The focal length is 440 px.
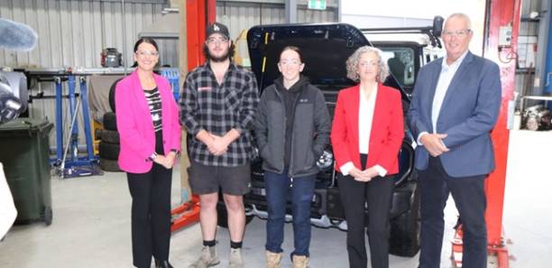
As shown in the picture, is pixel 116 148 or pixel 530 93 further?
pixel 530 93

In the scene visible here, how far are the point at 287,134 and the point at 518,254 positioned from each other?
2.10 metres

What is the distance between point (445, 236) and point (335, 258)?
1115 mm

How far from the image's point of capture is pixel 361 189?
103 inches

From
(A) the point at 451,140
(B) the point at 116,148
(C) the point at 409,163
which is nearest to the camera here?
(A) the point at 451,140

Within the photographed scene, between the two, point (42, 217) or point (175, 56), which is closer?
point (42, 217)

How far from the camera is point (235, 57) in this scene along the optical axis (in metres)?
6.45

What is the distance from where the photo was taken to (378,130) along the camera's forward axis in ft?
8.38

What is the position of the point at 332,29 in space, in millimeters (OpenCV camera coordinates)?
(382, -709, 3006)

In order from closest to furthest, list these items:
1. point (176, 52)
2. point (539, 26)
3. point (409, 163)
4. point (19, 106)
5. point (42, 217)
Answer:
1. point (19, 106)
2. point (409, 163)
3. point (42, 217)
4. point (176, 52)
5. point (539, 26)

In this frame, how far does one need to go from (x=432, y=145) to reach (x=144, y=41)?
5.97ft

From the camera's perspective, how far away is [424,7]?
13.3 m

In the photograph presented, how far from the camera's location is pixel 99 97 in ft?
22.7

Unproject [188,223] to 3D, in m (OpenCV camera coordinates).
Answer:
(-0.80, 0.82, 4.05)

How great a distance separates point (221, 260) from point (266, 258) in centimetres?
40

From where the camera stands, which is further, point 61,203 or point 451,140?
point 61,203

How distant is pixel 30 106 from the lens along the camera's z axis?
7.57 metres

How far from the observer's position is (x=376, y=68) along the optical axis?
2602 millimetres

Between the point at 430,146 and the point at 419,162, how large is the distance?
0.20 meters

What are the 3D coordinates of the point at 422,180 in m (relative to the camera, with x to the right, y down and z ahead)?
(0.88, 0.28, 2.67)

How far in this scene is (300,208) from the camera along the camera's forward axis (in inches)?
111

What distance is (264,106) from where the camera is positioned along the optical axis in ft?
9.39

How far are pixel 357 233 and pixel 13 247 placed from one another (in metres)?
2.75
